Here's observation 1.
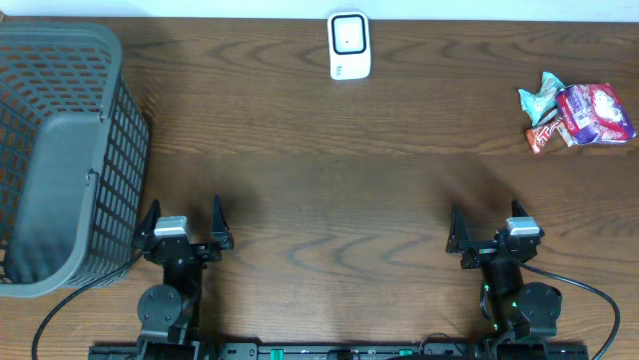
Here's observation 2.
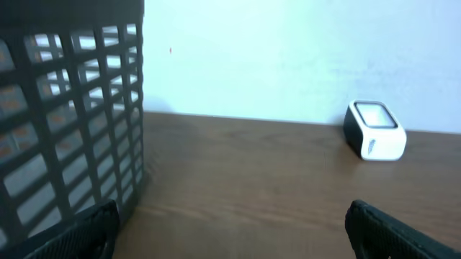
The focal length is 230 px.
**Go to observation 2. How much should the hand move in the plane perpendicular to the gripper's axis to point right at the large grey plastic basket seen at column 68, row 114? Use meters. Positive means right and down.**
-0.117, -0.009

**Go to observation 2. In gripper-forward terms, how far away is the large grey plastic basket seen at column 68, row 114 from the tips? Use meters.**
0.083

